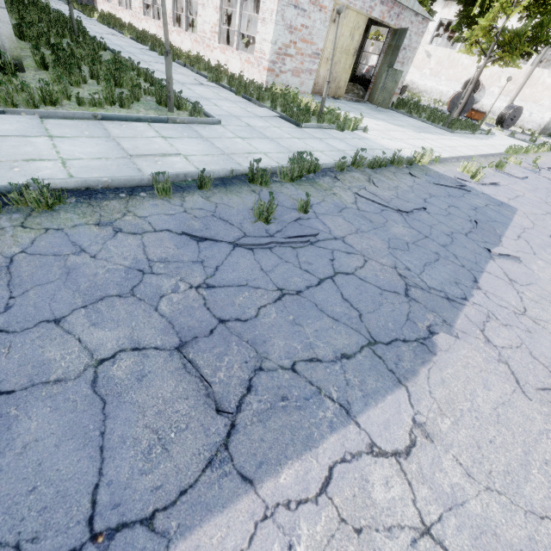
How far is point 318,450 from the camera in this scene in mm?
2004

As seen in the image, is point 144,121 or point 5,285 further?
point 144,121

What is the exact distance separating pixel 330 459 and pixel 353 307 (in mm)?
1648

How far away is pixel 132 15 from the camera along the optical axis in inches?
931

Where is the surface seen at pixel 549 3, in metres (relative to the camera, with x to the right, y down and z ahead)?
(16.75, -16.59, 16.83)

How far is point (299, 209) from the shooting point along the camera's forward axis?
478cm

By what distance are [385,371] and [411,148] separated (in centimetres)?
1097

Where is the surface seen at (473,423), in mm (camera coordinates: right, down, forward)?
(1730, 1288, 2402)

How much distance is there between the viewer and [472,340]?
3.24m

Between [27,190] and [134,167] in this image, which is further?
[134,167]

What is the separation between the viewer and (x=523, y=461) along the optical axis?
7.27ft

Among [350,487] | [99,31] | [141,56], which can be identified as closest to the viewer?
[350,487]

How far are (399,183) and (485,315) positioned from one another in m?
4.54

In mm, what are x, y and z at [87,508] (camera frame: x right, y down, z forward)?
(-1048, 1298, 1535)

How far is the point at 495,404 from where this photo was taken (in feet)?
8.43

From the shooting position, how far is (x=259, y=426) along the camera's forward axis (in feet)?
6.70

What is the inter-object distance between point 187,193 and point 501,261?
18.5 ft

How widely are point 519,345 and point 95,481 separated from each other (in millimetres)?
4400

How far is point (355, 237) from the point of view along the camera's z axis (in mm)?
4504

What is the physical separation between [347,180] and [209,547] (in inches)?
255

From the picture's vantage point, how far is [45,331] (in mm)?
2238

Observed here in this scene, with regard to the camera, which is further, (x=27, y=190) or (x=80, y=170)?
(x=80, y=170)

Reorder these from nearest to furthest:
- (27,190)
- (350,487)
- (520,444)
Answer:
(350,487), (520,444), (27,190)
